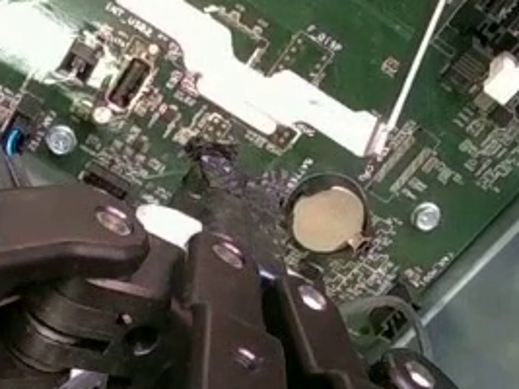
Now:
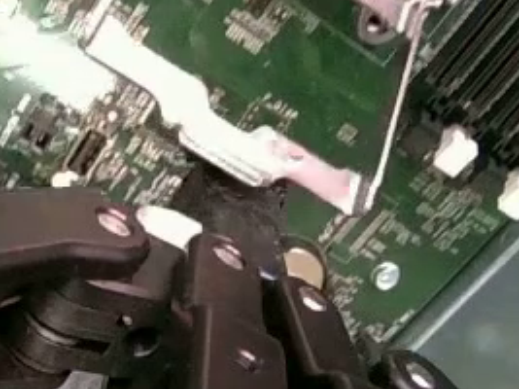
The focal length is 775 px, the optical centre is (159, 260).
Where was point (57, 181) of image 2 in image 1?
[97, 117]
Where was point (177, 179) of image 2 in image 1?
[217, 116]
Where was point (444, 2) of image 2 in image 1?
out of view
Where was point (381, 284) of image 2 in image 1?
[422, 225]
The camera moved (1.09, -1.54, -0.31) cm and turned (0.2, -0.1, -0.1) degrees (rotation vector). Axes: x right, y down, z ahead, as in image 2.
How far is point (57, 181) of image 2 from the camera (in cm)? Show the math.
Match in image 1: (97, 117)
Lens distortion: small
With the camera's turn undone = (97, 117) rotated by (-0.2, 0.1, 0.1) degrees = (99, 120)
Shift in y = 120 - 181 = -61 px
Pixels from centre = 120 - 260 = -140 px
Depth = (focal length * move down - pixels from centre * move ahead) / shift = (775 * (-1.54) - (-140) * (-0.31)) / (-61) = (-1193.5 - 43.4) / (-61) = -1236.9 / (-61) = 20.3 cm
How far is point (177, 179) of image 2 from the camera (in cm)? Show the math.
Match in image 1: (217, 116)
Lens distortion: small
With the camera's turn undone = (217, 116) rotated by (-0.2, 0.1, 0.1) degrees = (219, 119)
Shift in y = 119 - 179 = -60 px
Pixels from centre = 119 - 260 = -141 px
Depth = (focal length * move down - pixels from centre * move ahead) / shift = (775 * (-1.54) - (-141) * (-0.31)) / (-60) = (-1193.5 - 43.71) / (-60) = -1237.21 / (-60) = 20.6 cm
